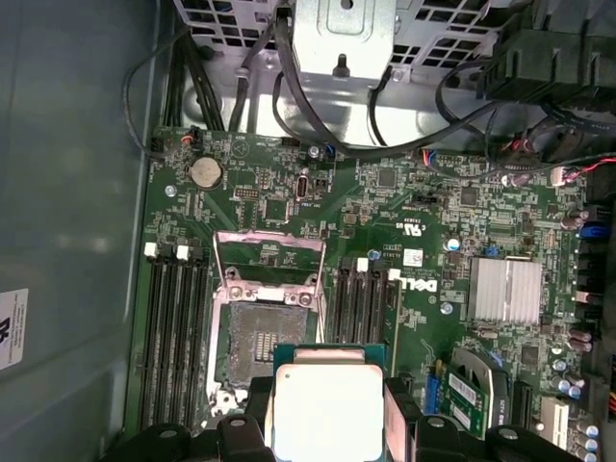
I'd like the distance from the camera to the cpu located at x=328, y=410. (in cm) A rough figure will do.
15 centimeters
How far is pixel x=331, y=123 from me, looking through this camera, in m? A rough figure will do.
0.28 meters
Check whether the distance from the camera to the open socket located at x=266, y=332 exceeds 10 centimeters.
Yep
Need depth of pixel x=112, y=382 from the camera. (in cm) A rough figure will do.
24 centimeters
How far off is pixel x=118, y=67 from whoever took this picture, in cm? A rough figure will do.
21 centimeters
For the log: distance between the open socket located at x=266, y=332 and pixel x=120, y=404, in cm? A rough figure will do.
11 centimeters
